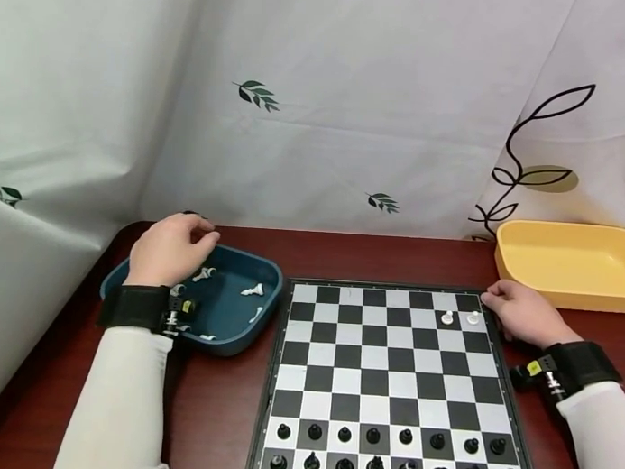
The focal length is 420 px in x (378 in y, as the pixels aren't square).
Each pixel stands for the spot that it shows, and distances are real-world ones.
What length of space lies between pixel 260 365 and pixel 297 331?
7.0 centimetres

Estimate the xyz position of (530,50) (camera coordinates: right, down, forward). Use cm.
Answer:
(25.9, -24.2, 46.7)

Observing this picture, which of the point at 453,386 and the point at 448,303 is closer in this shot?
the point at 453,386

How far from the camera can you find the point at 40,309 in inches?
22.07

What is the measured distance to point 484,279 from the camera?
2.192 feet

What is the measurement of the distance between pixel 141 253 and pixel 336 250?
1.148 feet

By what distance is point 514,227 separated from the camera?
671 mm

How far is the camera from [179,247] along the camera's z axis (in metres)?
0.531

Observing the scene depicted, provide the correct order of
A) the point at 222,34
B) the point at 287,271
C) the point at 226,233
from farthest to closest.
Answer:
the point at 226,233 → the point at 287,271 → the point at 222,34

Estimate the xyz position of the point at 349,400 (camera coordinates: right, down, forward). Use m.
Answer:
(0.046, 0.226, 0.526)

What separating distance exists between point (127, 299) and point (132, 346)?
5.7cm

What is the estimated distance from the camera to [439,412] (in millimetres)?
510

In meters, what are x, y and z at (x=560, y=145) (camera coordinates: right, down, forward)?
(0.355, -0.142, 0.571)

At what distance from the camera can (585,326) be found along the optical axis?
0.609 m

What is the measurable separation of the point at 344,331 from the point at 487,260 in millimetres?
307

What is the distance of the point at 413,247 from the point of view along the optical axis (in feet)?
2.556

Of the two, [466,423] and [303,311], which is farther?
[303,311]

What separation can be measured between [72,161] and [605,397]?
2.286ft

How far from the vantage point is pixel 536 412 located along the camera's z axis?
1.707 ft

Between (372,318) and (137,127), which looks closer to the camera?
(137,127)

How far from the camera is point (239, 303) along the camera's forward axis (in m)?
0.660

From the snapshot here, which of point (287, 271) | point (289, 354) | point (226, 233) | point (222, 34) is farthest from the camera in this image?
point (226, 233)

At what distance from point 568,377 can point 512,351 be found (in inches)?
3.62
